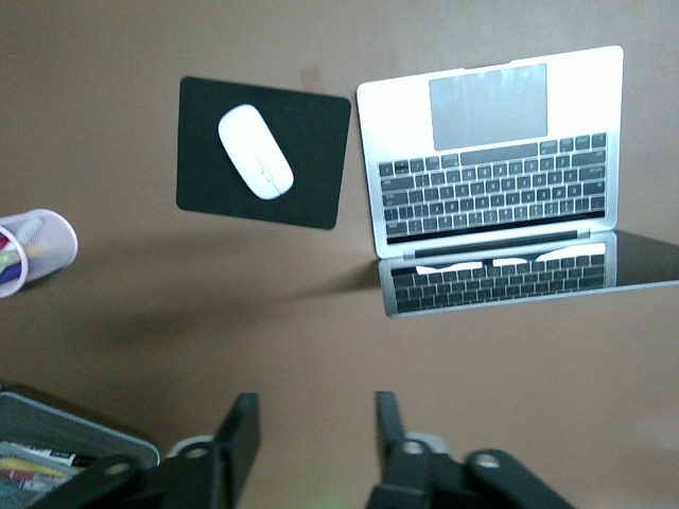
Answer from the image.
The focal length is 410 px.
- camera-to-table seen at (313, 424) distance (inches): 23.5
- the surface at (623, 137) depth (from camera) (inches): 19.1
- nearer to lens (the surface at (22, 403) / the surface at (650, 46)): surface at (650, 46)
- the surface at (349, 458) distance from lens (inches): 24.0
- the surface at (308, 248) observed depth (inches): 20.9
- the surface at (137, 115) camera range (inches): 19.5
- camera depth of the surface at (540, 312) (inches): 21.4
